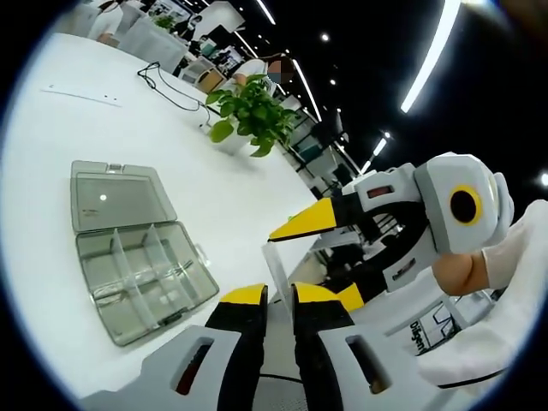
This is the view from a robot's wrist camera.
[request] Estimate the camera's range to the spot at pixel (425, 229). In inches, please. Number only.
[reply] 4.3
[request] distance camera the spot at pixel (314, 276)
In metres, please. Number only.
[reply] 2.394
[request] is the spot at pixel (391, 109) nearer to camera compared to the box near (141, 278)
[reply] no
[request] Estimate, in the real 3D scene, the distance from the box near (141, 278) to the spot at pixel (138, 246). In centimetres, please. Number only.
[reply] 4.6
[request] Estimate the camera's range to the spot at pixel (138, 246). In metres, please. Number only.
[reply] 0.183
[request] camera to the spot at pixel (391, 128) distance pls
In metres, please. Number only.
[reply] 3.376
